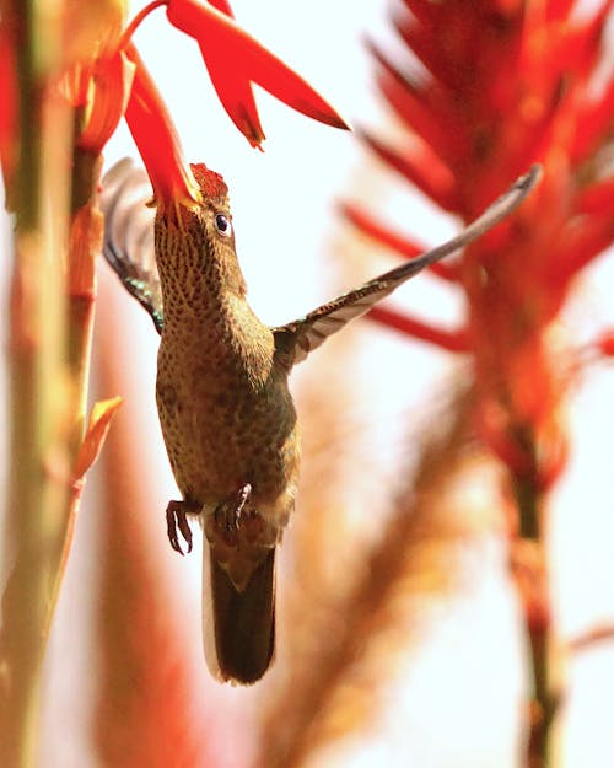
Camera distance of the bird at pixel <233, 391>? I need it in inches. Approximately 13.7 in.
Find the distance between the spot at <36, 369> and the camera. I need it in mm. Approximately 211 mm.
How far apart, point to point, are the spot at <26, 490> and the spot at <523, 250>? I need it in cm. Approximately 17.2 cm.
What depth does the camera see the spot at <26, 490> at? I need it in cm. Approximately 20.9 cm.
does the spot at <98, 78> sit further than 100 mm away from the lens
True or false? True.
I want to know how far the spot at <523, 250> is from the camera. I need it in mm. Approximately 365 mm.
